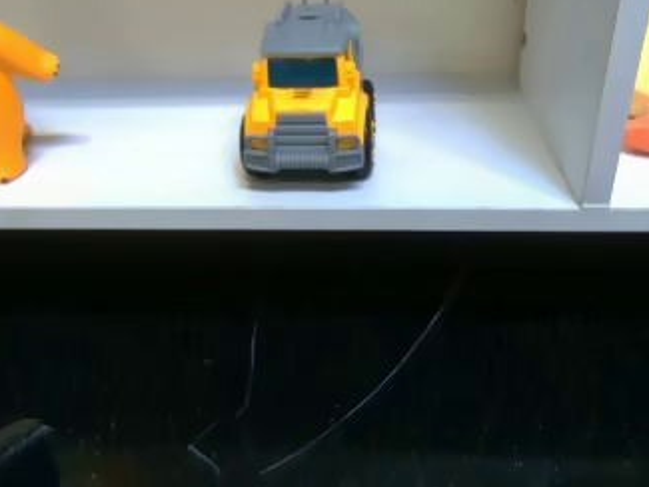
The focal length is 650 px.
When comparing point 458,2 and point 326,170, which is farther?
point 458,2

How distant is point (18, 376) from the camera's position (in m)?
0.35

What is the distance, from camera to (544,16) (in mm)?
360

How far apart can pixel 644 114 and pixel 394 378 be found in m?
0.19

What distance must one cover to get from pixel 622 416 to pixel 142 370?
245 mm

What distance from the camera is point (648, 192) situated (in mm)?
293

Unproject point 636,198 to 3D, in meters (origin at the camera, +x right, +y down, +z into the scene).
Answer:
(0.140, -0.020, 0.288)

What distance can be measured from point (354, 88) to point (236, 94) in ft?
0.51

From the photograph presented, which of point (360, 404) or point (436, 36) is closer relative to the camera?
point (360, 404)

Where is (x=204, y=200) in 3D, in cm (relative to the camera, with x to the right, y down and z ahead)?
(-5.6, -2.0, 30.9)

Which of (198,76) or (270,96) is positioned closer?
(270,96)

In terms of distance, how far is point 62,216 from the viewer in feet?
1.03

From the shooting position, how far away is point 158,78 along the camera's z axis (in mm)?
473

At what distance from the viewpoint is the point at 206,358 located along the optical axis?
0.35 m

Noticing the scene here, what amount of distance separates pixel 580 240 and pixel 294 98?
24.4 cm

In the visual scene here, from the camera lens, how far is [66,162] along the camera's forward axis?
0.36m

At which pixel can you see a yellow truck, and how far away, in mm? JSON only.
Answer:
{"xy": [304, 94], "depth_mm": 299}

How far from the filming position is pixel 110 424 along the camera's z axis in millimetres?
315
